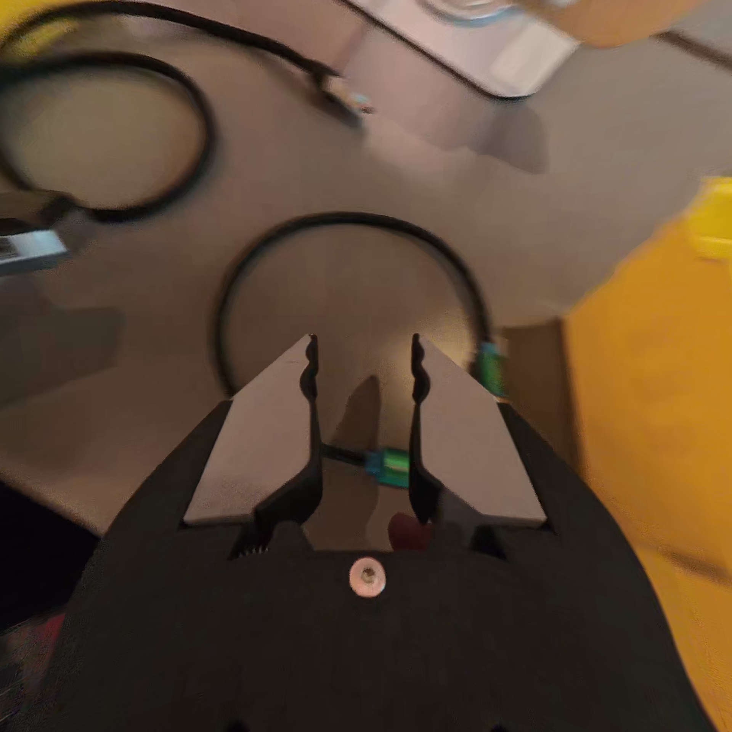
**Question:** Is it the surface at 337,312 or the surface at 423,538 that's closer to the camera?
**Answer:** Should be the surface at 423,538.

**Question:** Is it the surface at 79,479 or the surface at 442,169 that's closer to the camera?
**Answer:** Should be the surface at 79,479.

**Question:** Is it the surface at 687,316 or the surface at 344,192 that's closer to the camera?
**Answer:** Should be the surface at 687,316.

